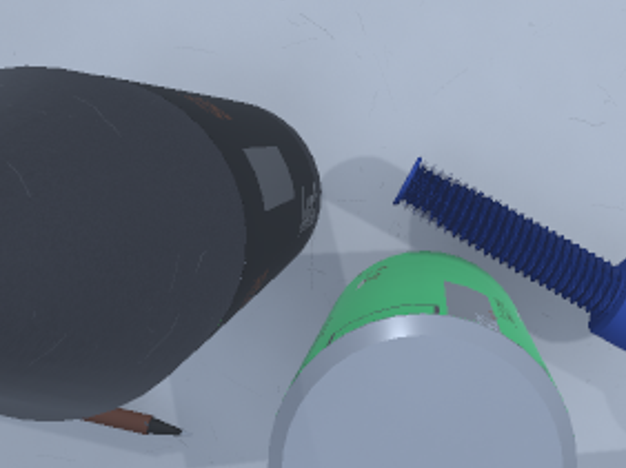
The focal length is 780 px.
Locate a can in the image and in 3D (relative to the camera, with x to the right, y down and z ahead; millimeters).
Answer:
(422, 440), at (26, 48, 181)

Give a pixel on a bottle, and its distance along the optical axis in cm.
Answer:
(25, 249), 12.0 cm

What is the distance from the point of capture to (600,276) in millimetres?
255

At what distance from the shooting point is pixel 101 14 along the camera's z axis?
292mm

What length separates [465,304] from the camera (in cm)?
19.7

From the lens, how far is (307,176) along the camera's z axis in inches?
10.27

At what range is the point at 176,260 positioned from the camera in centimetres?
14.3

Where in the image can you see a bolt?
[549, 258]

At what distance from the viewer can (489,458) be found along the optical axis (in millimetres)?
179

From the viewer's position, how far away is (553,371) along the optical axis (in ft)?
0.93
